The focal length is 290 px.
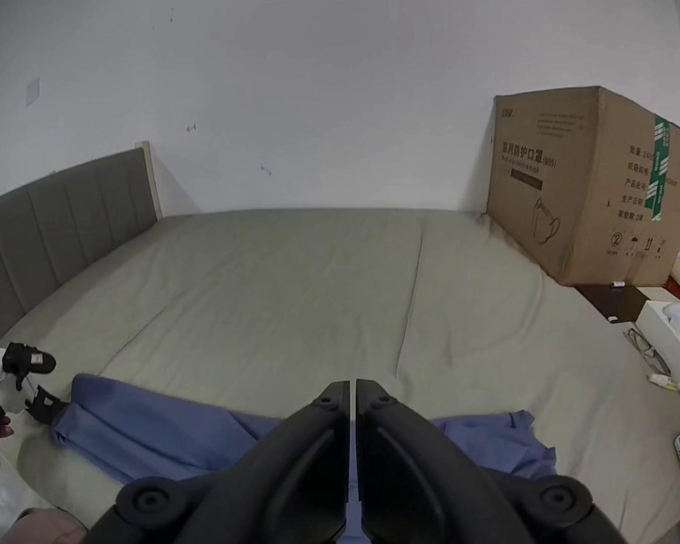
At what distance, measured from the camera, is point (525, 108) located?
0.681m

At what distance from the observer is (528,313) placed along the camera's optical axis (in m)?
0.493

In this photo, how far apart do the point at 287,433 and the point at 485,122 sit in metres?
1.208

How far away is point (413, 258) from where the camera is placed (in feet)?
2.351

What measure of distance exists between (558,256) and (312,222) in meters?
0.776

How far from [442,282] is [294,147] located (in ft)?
2.593

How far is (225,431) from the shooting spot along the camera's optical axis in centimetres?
30.9

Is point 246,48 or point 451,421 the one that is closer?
point 451,421

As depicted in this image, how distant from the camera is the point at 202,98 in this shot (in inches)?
37.95

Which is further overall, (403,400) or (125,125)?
(125,125)

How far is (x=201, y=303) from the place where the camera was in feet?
1.842

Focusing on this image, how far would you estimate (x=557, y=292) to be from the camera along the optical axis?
21.56 inches

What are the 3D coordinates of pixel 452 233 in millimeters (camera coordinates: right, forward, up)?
(362, 872, 123)

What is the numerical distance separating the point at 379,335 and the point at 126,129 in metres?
1.475

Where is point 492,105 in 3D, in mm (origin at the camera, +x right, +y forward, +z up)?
(589, 888, 648)

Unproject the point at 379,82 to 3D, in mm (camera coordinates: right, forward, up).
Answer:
(143, 904, 699)

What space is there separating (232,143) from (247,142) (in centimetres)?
7.0

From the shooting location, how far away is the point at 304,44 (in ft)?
2.782

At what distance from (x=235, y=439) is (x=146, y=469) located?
0.129 m

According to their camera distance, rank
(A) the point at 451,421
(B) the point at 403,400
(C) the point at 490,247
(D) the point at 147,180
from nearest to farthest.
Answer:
(A) the point at 451,421, (B) the point at 403,400, (C) the point at 490,247, (D) the point at 147,180

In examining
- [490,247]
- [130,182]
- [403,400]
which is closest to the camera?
[403,400]

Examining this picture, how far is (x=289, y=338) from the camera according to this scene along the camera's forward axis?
0.467m

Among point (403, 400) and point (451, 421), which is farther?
point (403, 400)
